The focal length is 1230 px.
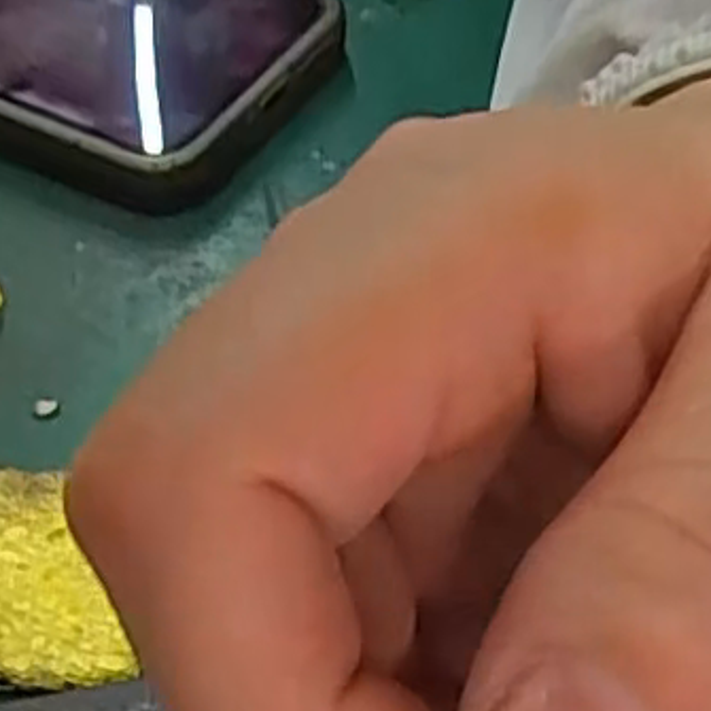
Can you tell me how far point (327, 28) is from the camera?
0.945 feet

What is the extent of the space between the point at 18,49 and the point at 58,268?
59mm

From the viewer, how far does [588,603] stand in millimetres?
94

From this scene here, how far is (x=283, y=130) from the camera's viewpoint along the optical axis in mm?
273

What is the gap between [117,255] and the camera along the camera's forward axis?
25.1 cm

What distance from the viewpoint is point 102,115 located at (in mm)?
264

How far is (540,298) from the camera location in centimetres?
10.5

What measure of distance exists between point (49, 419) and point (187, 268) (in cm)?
4.5

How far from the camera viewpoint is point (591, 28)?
0.617ft

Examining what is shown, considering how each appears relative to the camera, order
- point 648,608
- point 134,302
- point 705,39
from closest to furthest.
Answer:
point 648,608
point 705,39
point 134,302

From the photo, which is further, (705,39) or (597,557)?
(705,39)

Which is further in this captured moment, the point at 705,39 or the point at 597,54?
the point at 597,54

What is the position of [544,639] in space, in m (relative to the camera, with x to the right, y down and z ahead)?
(0.014, 0.022, 0.093)

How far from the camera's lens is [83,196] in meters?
0.262

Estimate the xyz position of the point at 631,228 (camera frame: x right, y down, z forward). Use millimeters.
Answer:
(24, -11, 110)

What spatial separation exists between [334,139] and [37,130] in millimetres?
64

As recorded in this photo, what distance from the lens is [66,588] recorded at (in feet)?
0.620

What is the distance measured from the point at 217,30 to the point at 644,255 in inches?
7.45

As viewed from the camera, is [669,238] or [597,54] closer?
[669,238]

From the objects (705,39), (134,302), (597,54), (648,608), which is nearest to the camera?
(648,608)

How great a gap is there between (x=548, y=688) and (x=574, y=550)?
0.012 m

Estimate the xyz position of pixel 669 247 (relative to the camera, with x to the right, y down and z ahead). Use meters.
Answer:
(0.028, -0.009, 0.112)

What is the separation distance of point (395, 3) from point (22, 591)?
0.607 feet
